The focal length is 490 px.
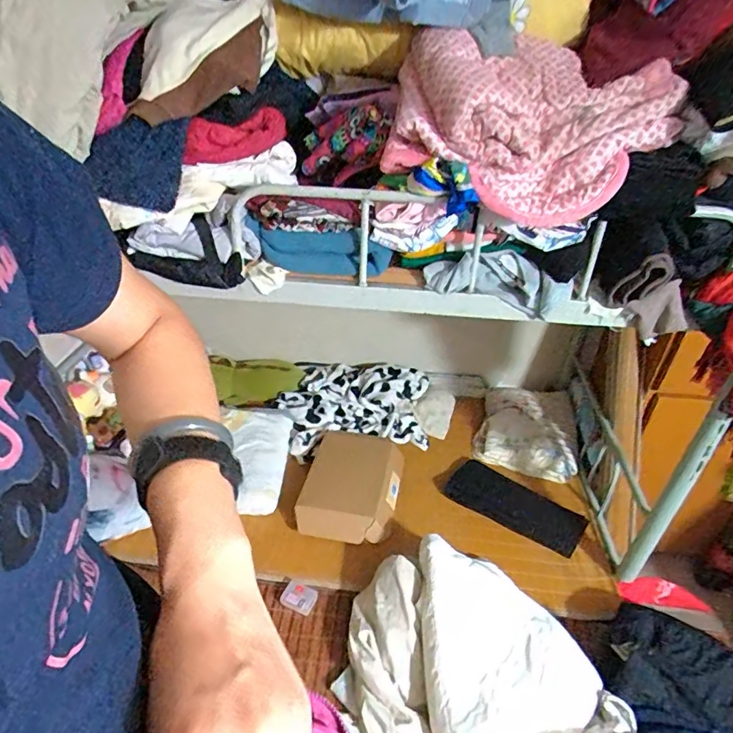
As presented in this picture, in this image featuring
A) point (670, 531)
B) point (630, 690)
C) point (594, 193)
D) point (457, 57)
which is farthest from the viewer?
point (670, 531)

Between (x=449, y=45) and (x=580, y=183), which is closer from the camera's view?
(x=580, y=183)

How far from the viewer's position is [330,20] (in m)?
0.927

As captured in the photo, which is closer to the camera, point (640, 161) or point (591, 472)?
point (640, 161)

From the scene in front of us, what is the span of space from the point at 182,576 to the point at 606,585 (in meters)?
1.391

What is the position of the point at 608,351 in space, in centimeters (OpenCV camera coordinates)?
(76.1, -4.9, 153.1)

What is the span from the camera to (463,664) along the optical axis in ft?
3.463

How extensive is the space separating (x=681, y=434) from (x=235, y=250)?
141.1 centimetres

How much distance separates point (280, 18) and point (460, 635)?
1.369 m

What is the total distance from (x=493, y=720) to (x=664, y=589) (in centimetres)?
66.5

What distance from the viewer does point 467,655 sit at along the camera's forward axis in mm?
1069

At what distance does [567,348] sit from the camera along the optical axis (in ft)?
5.388

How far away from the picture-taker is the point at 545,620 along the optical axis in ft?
3.884

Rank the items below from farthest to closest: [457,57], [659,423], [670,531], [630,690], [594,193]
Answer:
[670,531] > [659,423] > [630,690] > [457,57] > [594,193]

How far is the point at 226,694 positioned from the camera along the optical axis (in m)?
0.219

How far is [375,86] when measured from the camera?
3.393 ft

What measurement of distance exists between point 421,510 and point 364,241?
0.985m

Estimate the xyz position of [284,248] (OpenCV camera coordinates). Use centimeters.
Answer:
(-16.4, -23.6, 97.1)

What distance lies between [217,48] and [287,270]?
1.381 ft

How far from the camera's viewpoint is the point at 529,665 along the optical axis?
41.53 inches

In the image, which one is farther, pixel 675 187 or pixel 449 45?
pixel 449 45

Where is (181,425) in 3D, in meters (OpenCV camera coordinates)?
(-0.129, 0.042, 0.341)

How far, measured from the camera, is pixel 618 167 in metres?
0.741
